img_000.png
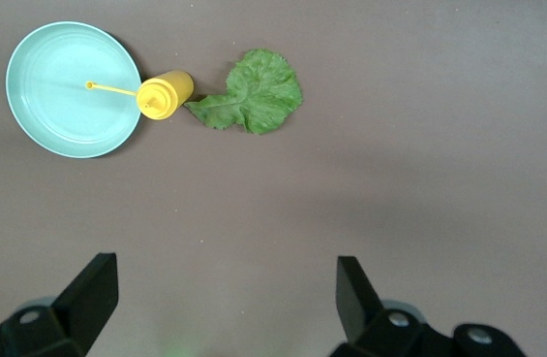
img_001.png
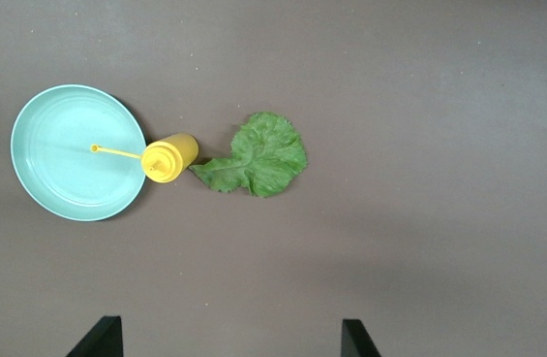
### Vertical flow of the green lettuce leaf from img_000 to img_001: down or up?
Down

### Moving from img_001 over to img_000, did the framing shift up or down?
Down

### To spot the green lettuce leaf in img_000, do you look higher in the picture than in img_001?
Yes

